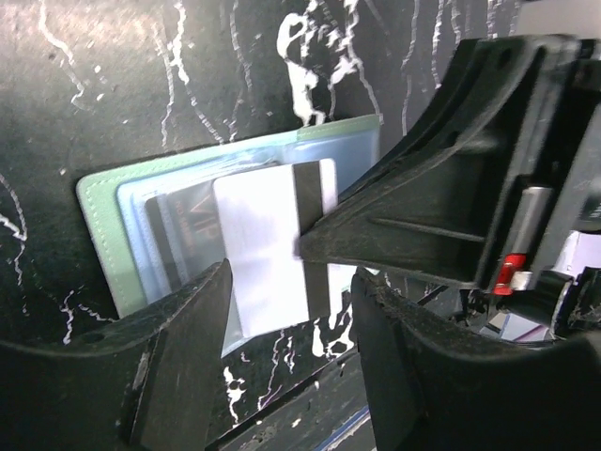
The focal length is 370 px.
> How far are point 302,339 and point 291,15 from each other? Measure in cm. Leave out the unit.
18.2
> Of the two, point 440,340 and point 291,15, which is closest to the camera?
point 440,340
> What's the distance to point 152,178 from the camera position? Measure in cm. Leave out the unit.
14.6
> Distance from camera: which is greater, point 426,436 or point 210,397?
point 210,397
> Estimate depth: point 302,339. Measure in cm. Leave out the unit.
23.4
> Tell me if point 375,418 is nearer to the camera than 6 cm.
no
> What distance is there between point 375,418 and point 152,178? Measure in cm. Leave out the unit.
11.6
